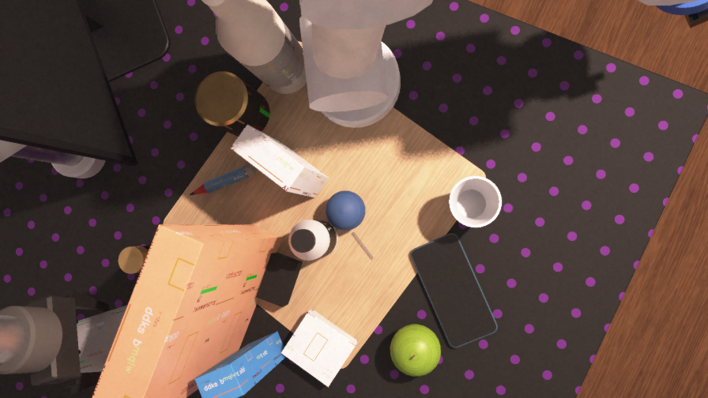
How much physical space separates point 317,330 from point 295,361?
55mm

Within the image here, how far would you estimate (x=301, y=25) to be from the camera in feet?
2.270

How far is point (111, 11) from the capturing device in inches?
34.59

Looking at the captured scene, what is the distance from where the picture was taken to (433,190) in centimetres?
80.5

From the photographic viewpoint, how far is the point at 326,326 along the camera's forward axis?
31.14 inches

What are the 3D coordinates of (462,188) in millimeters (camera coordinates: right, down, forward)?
(149, -15, 765)

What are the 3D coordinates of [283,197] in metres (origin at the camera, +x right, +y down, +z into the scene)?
(-0.106, -0.002, 0.836)

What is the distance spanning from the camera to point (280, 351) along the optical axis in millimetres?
806

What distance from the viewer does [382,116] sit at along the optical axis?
0.804 m

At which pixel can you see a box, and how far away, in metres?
(279,163), 0.669 metres

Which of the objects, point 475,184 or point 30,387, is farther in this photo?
point 30,387

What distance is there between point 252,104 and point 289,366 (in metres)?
0.383

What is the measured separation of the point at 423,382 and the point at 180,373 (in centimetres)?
34.6

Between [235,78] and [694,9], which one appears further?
[235,78]

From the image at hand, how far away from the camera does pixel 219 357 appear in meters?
0.748

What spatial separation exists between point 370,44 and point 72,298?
1.432 ft

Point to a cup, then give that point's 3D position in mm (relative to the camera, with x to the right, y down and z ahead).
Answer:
[475,201], at (172, 4, 793)

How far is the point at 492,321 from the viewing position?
0.778 metres

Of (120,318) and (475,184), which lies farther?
(475,184)
